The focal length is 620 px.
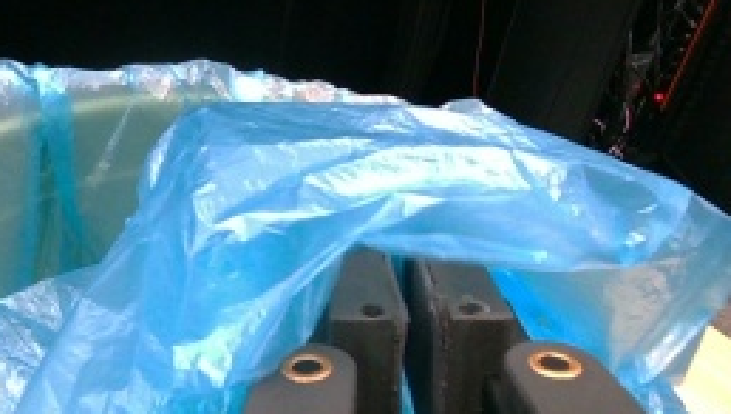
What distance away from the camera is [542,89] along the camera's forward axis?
5.499ft

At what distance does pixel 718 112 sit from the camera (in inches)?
72.48

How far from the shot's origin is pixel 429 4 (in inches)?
60.04

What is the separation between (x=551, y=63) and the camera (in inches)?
64.55

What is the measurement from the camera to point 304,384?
0.219ft

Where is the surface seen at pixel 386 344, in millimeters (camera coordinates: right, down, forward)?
(3, 17, 78)

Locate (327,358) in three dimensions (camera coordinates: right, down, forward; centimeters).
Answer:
(-0.5, 1.8, 7.2)

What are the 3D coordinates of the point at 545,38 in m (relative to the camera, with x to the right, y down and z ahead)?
(0.462, -0.436, 1.622)

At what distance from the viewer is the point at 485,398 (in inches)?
2.98

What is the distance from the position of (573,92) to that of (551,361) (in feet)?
5.50

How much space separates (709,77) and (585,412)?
212.3 centimetres

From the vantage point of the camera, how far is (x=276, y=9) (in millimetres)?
1317

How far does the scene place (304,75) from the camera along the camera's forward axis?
146.4 centimetres

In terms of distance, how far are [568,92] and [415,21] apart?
17.70 inches

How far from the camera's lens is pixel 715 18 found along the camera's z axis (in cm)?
186.3
